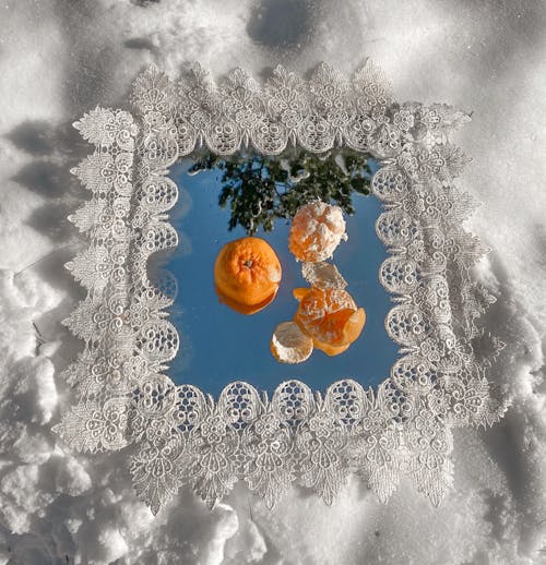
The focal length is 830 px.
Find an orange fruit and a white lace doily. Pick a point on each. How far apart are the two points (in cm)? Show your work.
Orange fruit: at (247, 275), depth ≈ 79.5 cm
White lace doily: at (292, 409), depth ≈ 77.5 cm
Offset across the image ≈ 13.3 cm
Depth offset = 79.5 - 77.5 = 2.0 cm
Straight-line distance = √(offset across the image² + depth offset²) = √(13.3² + 2.0²) = 13.4 cm
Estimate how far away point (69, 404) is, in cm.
78.5
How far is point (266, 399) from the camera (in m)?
0.78
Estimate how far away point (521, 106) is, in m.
0.90
